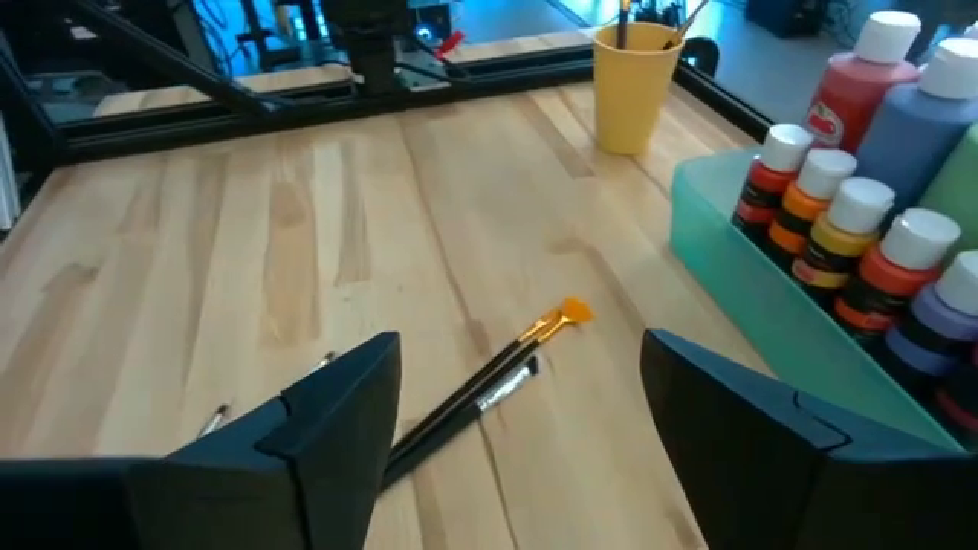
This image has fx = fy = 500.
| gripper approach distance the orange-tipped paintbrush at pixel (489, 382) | 7 inches |
